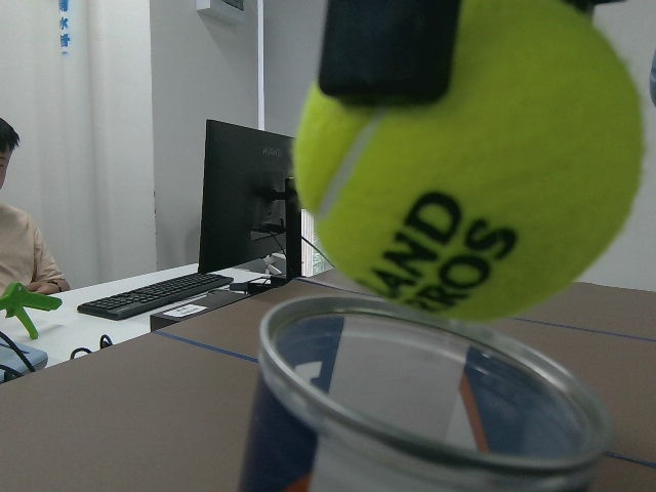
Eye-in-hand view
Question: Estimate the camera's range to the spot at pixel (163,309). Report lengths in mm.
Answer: Around 1210 mm.

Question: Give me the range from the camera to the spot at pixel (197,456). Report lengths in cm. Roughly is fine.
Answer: It's roughly 42 cm from the lens.

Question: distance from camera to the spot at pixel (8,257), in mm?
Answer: 1496 mm, roughly.

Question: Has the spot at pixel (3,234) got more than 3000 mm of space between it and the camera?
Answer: no

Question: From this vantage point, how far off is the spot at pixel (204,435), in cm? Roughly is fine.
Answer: Depth: 45 cm.

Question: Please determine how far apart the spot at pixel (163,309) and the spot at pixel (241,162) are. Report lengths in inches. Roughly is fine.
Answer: Approximately 17 in.

